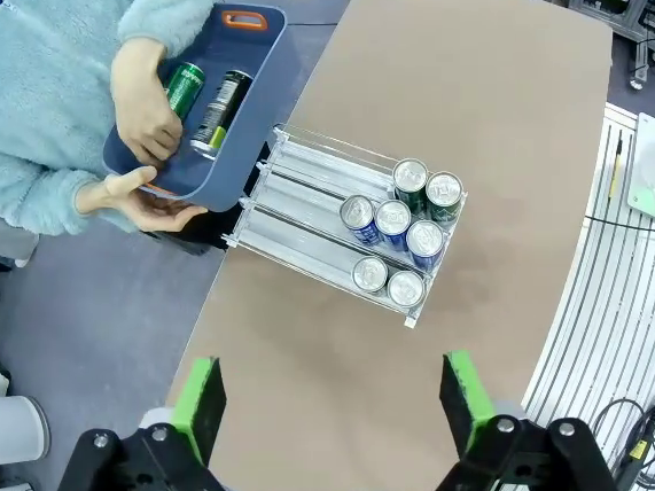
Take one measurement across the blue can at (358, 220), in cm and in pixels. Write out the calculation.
Real size ~ 4.1 cm
Endpoints: (346, 224), (373, 217)
Size in the image = sqrt((373 - 346)**2 + (224 - 217)**2) = 28 px
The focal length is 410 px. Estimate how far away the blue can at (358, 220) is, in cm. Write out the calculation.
Depth = focal length * real size / size in the image = 410 * 4.1 / 28 = 60.0 cm
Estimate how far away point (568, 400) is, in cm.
68.4
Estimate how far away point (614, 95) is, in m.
1.50
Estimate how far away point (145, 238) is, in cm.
189.4
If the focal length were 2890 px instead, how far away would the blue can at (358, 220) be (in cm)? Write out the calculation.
Depth = focal length * real size / size in the image = 2890 * 4.1 / 28 = 423.2 cm
